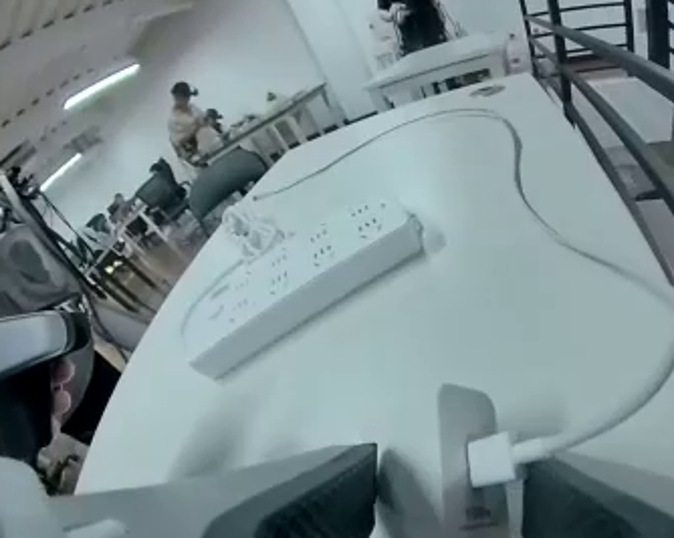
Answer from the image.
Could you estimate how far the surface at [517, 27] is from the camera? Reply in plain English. The z-distance from the camera to the surface at [517, 27] is 2.3 m.
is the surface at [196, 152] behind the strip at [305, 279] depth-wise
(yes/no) yes
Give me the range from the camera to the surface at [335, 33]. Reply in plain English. The camera sees the surface at [335, 33] at a depth of 3.1 m.
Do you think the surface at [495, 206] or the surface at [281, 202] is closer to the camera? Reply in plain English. Between the surface at [495, 206] and the surface at [281, 202], the one closer to the camera is the surface at [495, 206].
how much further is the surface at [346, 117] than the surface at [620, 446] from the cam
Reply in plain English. The surface at [346, 117] is more remote from the camera than the surface at [620, 446] by 3.7 m.
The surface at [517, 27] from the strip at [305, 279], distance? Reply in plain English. The surface at [517, 27] and the strip at [305, 279] sit about 3.6 m from each other.
